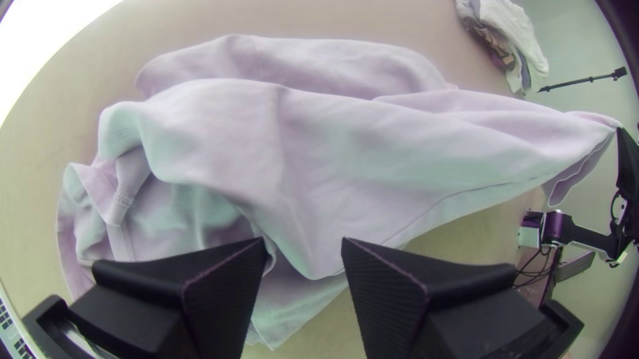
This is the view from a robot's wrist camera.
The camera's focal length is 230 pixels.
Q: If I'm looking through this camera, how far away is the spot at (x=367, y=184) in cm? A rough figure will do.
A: 15 centimetres
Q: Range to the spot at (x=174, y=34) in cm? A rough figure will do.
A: 16 centimetres
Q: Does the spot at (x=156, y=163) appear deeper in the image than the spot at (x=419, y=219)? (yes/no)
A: No
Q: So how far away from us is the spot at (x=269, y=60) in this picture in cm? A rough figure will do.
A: 17 centimetres
